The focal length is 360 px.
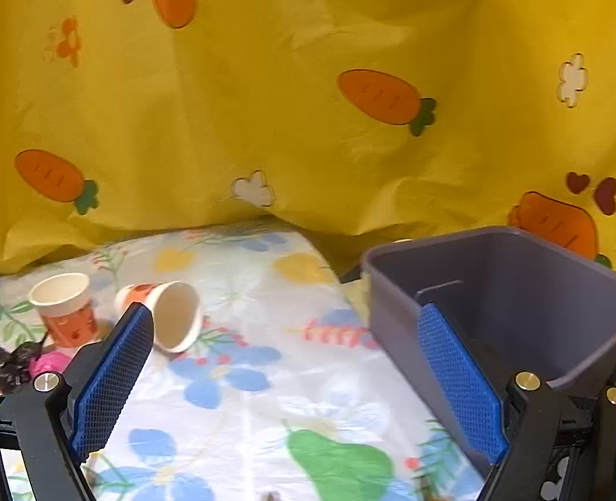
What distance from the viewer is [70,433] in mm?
58

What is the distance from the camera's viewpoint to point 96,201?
0.517 meters

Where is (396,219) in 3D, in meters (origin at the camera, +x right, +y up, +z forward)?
(0.147, 0.051, 0.588)

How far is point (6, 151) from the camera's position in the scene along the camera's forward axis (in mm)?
410

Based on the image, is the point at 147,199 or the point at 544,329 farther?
the point at 147,199

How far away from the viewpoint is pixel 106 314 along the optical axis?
0.398 meters

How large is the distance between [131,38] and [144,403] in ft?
1.337

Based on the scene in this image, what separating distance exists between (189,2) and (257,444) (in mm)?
468

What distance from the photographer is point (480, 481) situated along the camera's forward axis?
0.188 m

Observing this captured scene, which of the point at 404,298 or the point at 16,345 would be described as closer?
the point at 404,298

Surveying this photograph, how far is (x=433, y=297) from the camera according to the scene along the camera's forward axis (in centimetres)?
39.6

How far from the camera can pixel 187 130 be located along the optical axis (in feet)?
1.353

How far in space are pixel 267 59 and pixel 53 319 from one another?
435 millimetres

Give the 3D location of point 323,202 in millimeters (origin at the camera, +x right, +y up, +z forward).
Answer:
(24, 74, 548)

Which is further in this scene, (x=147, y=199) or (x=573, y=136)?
(x=147, y=199)

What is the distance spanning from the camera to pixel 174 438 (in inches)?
9.66

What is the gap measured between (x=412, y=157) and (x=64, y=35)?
0.601 m
